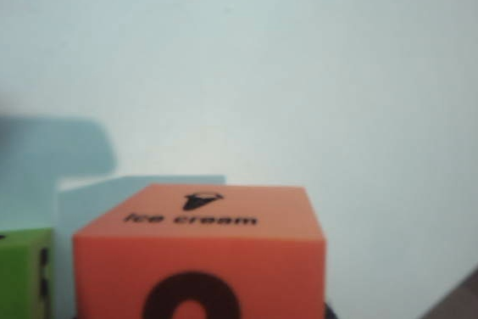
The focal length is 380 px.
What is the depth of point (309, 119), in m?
0.202
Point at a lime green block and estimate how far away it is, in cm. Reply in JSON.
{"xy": [9, 277], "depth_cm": 10.7}
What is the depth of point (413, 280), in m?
0.213
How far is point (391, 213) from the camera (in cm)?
21.3
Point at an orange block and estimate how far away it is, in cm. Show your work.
Position in the image: (192, 266)
Edges: (75, 267), (324, 267)
Size in pixels = 324 - 75 = 249 px
Physical size ≈ 4.8 cm
Distance from the camera = focal length × physical size / size in pixels = 380 × 4.8 / 249 = 7.3 cm
